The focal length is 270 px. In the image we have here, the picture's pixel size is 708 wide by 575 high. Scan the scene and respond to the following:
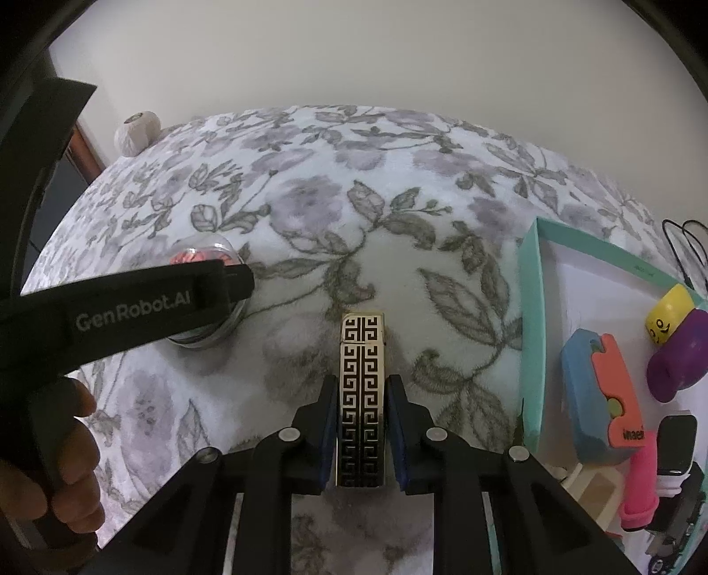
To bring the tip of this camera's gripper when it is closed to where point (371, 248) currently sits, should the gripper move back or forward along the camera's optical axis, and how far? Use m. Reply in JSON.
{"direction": "forward", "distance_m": 0.033}

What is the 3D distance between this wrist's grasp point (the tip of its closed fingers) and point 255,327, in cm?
6.7

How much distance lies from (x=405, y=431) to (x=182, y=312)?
7.8cm

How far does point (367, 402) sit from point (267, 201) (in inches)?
6.68

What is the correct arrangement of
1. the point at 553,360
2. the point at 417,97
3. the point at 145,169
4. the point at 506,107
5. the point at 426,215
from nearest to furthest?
the point at 553,360 → the point at 426,215 → the point at 506,107 → the point at 417,97 → the point at 145,169

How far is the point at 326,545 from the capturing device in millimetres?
91

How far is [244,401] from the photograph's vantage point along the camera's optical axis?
127 millimetres

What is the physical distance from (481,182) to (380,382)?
6.97 inches

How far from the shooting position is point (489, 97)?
22.4 centimetres

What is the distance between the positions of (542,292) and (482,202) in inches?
3.88

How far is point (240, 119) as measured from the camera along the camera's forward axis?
0.31 meters

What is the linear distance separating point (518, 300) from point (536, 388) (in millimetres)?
61

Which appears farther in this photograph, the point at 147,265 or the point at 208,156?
the point at 208,156

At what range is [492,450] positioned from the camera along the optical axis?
4.14 inches

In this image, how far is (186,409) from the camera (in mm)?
125

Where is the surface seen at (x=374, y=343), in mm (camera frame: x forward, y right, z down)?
(120, 7, 14)

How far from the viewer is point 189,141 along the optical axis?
0.31 m

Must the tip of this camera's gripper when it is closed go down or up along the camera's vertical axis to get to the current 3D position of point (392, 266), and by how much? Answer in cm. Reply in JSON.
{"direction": "up", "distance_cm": 6.3}

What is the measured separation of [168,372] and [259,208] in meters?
0.14

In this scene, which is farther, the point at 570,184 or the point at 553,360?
the point at 570,184

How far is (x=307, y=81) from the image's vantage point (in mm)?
291

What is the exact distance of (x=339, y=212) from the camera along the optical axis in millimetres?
180

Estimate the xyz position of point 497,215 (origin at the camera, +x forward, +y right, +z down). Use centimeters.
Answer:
(16.7, 9.8, -6.9)

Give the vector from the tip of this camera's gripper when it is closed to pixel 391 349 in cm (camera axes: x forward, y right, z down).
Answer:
(0.4, 1.5, -1.8)

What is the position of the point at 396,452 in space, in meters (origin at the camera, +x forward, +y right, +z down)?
(0.081, 0.012, 0.047)

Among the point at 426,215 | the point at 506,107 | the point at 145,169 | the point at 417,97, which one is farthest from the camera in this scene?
the point at 145,169
